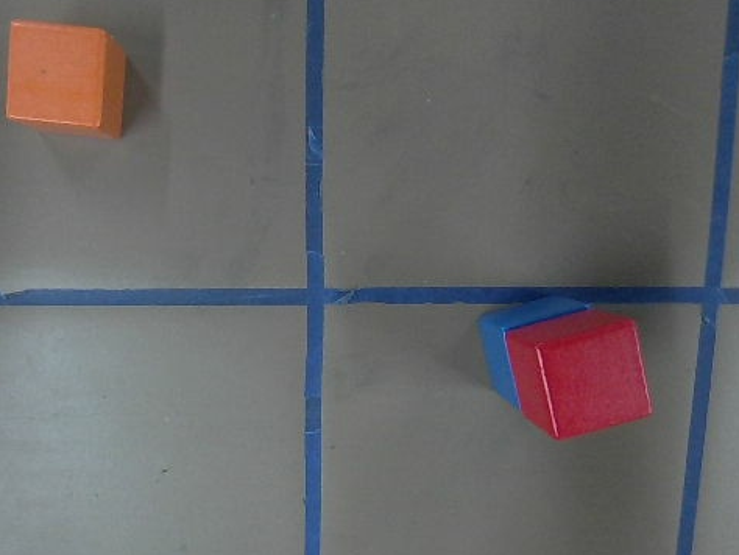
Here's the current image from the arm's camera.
How far would I have to move to get from the red block at (576,362) to the blue block at (499,323) in a straight line?
Answer:
6.6 cm
To grasp the red block at (576,362), what opening width is needed?
Answer:
5.9 cm
What depth would a depth sensor at the camera report for the red block at (576,362)?
Answer:
34.2 cm
I want to know how far the blue block at (499,323) is from the camera.
Answer:
40.2 cm
